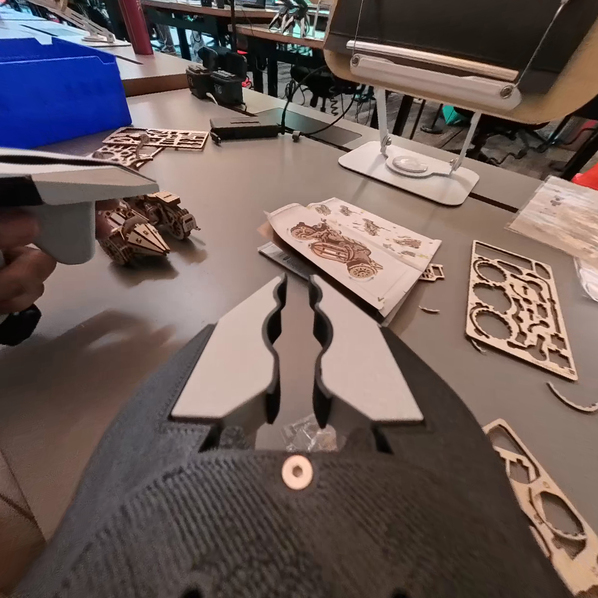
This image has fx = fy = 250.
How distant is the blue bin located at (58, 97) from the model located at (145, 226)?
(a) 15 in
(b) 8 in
(a) 15 in
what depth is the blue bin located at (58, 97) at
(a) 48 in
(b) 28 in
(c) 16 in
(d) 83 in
(c) 16 in
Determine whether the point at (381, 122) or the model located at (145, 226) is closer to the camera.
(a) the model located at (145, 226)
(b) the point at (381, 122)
(a) the model located at (145, 226)
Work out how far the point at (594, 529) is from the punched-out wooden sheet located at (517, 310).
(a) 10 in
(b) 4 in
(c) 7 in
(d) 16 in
(c) 7 in
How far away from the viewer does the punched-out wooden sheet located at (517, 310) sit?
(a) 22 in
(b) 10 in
(b) 10 in
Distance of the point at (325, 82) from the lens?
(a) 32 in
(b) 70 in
(b) 70 in
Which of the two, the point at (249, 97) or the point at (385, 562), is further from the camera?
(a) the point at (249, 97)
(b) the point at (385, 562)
(a) the point at (249, 97)
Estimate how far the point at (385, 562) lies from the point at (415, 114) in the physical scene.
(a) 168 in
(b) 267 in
(a) 168 in
